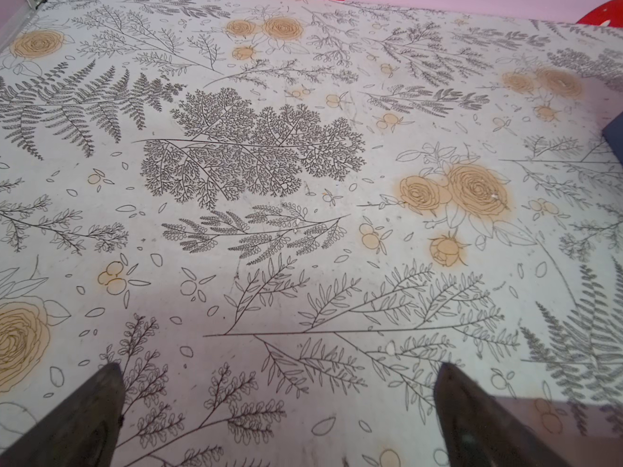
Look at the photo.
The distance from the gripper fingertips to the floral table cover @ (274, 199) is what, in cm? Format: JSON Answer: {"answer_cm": 12.0}
